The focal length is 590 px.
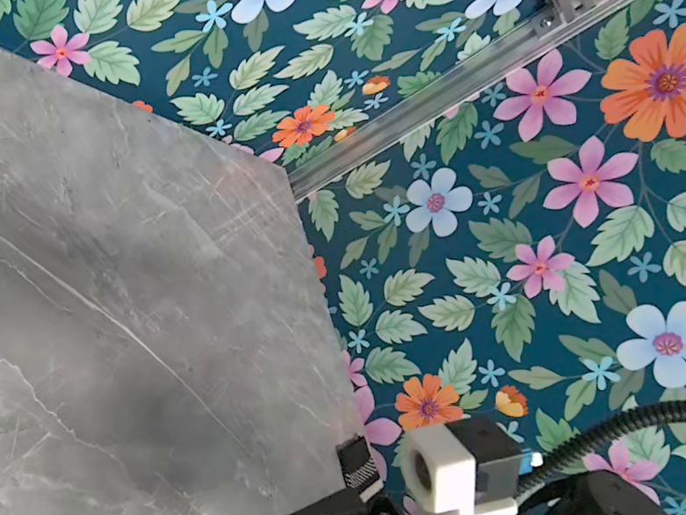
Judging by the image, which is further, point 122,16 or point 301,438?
point 301,438

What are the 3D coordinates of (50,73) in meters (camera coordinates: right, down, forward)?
(-0.282, -0.169, 0.533)

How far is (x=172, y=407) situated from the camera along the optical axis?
51.0cm

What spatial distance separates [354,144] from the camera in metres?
0.917

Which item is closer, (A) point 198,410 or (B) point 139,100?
(A) point 198,410

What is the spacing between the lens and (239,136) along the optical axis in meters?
0.807

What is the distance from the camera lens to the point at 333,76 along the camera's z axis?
78.1 cm

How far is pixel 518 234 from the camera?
0.853 m

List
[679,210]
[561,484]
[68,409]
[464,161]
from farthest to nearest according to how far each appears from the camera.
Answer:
[464,161] → [679,210] → [68,409] → [561,484]

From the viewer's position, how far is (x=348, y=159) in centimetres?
92.2

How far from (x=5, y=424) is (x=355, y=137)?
666 mm

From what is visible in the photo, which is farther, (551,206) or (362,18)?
(551,206)

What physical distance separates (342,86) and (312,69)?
73mm

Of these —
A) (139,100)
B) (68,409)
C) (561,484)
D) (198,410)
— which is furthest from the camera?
(139,100)

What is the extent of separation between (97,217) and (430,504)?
375mm

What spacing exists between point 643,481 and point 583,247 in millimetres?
260

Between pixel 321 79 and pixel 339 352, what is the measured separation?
34.1cm

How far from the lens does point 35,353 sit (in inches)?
15.75

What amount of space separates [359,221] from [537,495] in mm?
615

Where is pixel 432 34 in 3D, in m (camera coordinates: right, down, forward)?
(0.092, -0.245, 0.788)

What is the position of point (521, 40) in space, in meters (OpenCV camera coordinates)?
(0.202, -0.246, 0.848)

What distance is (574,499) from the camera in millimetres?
350

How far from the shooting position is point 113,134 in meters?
0.593
